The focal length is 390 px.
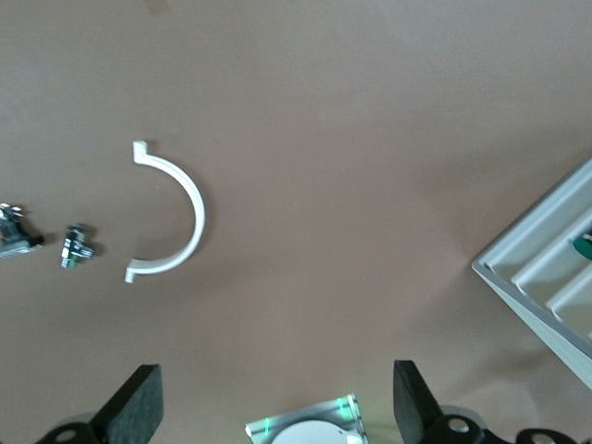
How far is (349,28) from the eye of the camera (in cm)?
48.7

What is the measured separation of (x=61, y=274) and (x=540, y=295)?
0.65 m

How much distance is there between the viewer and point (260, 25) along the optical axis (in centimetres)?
47.8

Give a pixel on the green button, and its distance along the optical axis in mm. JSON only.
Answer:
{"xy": [590, 244], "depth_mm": 491}

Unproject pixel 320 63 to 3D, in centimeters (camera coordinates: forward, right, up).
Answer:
(49.7, 3.1, 20.0)

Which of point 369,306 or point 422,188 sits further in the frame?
point 369,306

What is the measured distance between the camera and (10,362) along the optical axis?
0.59 m

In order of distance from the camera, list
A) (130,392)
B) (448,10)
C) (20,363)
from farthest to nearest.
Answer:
(20,363) → (448,10) → (130,392)

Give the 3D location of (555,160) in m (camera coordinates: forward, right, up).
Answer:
(0.565, 0.382, 0.091)

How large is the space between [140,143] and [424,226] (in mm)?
409

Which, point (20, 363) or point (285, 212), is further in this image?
point (20, 363)

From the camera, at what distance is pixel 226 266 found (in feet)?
1.88

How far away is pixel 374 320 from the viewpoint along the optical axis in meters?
0.62

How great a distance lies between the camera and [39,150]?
50.1 centimetres

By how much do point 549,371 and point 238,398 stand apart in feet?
1.81

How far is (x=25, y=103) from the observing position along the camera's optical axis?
0.48m

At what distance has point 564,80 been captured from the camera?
52.9 centimetres

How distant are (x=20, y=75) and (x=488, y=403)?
2.868ft
